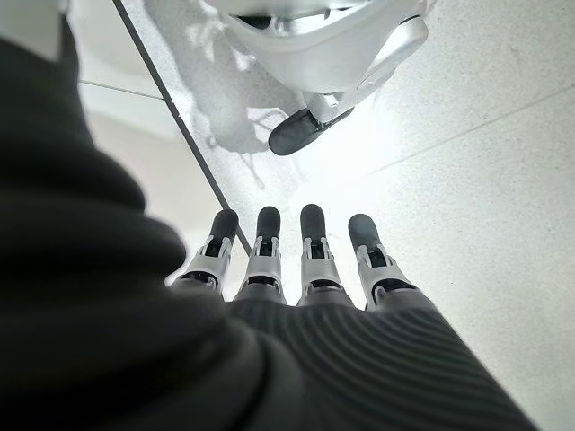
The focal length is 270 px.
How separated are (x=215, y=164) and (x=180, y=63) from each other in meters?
0.20

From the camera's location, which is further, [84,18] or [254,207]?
[254,207]

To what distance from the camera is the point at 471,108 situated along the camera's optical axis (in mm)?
508

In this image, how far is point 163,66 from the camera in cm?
52.7

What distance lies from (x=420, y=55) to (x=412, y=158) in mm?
189

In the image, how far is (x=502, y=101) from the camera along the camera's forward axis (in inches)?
19.67

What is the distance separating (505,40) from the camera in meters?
0.48

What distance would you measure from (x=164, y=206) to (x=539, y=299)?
787 mm

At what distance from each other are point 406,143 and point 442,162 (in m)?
0.08

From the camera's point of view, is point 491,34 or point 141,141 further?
point 491,34

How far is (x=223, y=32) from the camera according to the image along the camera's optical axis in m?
0.50

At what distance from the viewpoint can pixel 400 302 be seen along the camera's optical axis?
77 millimetres

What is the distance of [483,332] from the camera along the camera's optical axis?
60.8 centimetres

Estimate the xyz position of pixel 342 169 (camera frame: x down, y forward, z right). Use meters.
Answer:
(-0.100, 0.547, 0.161)

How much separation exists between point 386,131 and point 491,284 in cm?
40.7

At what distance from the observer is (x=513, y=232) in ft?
1.78

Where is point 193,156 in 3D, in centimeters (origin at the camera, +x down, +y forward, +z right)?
(-11.0, 47.8, -12.6)

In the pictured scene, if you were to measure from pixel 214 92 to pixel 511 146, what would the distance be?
0.59 metres

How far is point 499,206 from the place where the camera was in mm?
536

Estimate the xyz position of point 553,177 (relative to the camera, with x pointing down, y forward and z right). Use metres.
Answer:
(-0.081, 0.518, 0.578)
